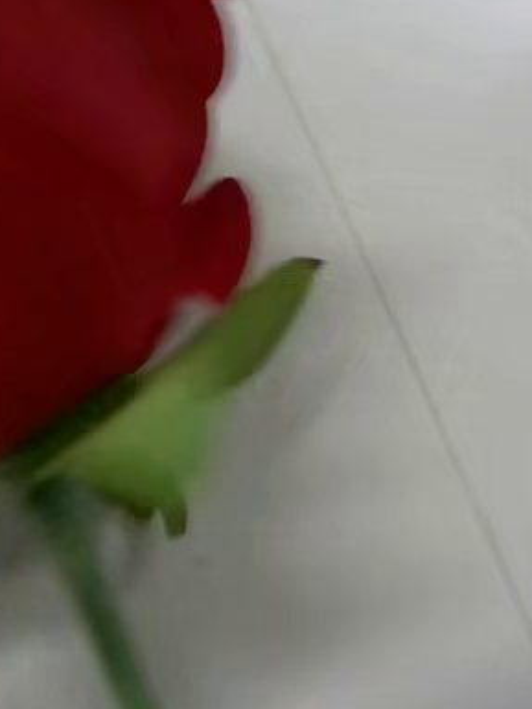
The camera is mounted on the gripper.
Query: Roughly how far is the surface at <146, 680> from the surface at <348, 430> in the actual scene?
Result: approx 2 in
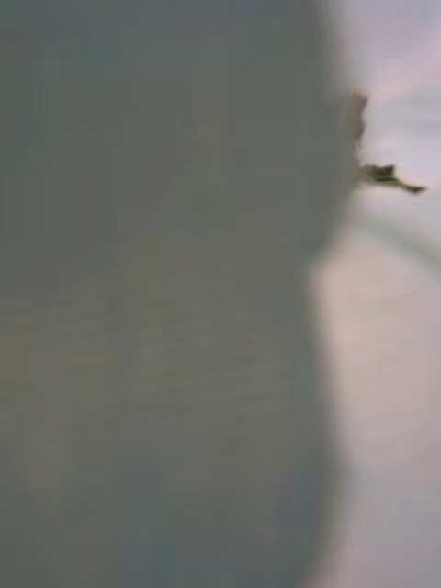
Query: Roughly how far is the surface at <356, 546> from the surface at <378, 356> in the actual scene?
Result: approx 4 in
